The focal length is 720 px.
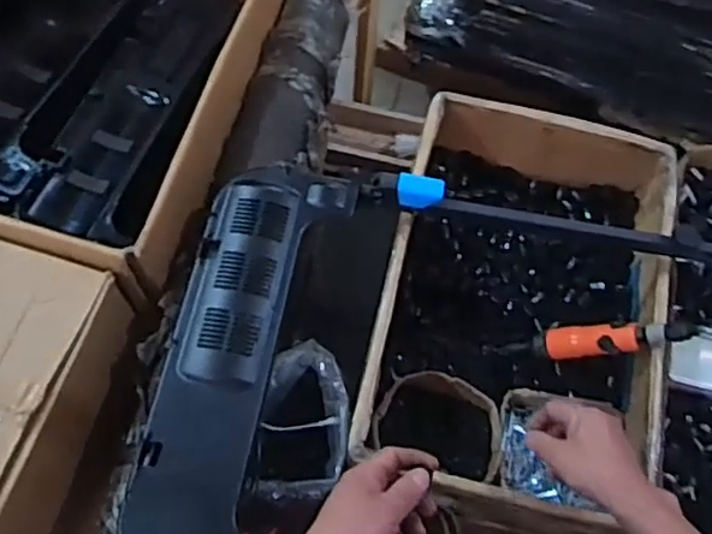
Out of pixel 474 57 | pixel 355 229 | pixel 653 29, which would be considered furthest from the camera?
pixel 474 57

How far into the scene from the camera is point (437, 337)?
39.29 inches

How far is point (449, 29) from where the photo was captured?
185.9 cm

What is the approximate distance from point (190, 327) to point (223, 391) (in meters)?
0.08

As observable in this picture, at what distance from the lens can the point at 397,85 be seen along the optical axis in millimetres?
2030

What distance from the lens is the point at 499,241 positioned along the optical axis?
1.07 m

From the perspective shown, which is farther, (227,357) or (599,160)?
(599,160)

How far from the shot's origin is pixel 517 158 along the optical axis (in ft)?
3.50

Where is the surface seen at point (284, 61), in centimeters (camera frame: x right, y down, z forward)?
(-9.9, -28.5, 99.8)

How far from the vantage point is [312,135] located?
96.5 centimetres

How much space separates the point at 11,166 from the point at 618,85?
147.0 cm

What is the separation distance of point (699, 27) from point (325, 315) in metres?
1.09

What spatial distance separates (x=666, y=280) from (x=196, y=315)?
574 millimetres

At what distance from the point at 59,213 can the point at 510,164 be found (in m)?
0.64

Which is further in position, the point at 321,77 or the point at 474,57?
the point at 474,57

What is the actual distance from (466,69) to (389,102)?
248mm

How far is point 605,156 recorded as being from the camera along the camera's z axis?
3.450 ft

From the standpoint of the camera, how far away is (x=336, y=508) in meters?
0.62

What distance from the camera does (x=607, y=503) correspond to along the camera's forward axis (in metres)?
0.68

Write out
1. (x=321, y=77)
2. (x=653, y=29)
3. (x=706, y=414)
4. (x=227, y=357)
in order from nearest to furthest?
(x=227, y=357)
(x=706, y=414)
(x=321, y=77)
(x=653, y=29)

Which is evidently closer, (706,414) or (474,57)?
(706,414)

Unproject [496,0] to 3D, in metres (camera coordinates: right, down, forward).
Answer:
(0.334, -0.635, 1.700)

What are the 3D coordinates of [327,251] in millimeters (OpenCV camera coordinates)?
(-47, -25, 1192)
